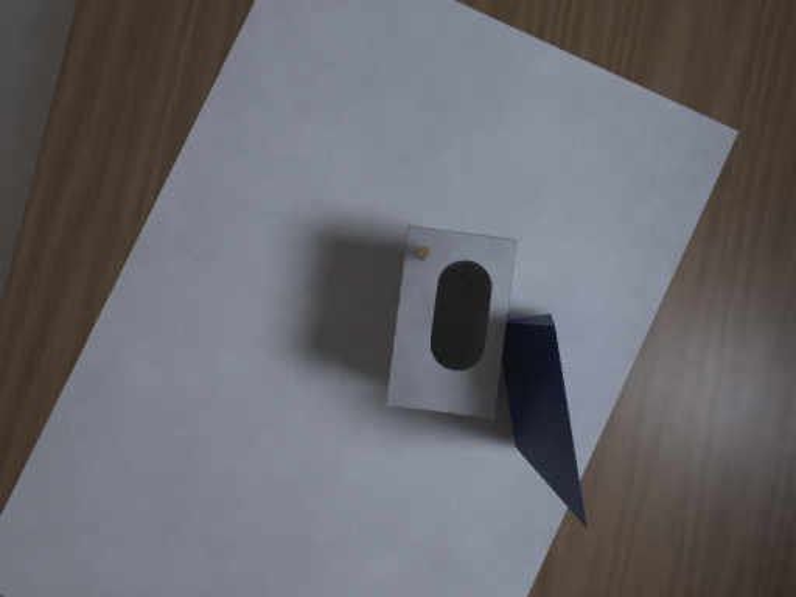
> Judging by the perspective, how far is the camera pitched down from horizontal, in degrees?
88°
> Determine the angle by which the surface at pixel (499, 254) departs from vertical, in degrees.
90°
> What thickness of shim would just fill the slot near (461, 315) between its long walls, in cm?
2.9 cm
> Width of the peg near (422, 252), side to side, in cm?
0.7 cm
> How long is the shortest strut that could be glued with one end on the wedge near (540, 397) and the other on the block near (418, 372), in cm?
1.0 cm
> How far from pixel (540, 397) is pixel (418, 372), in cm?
6.3 cm
